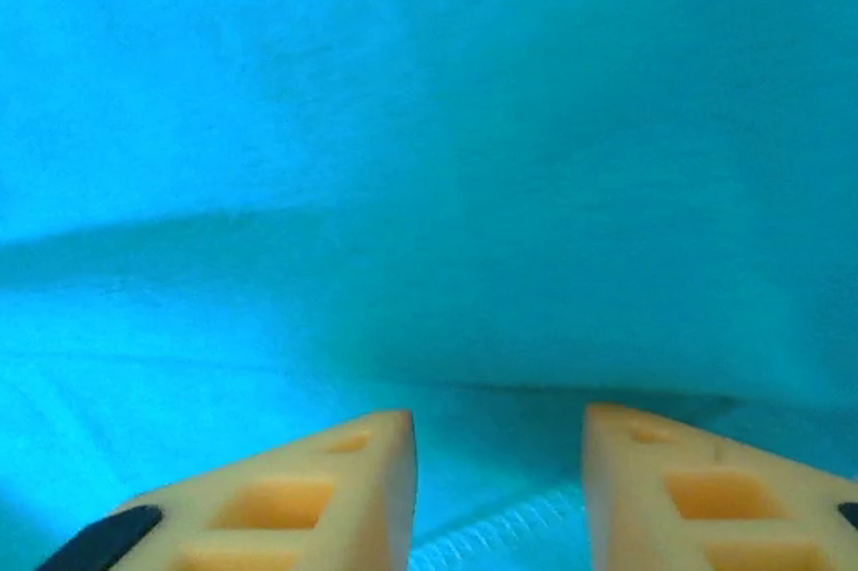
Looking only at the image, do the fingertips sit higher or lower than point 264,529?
Higher
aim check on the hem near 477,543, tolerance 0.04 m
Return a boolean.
True
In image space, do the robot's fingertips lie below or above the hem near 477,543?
Above
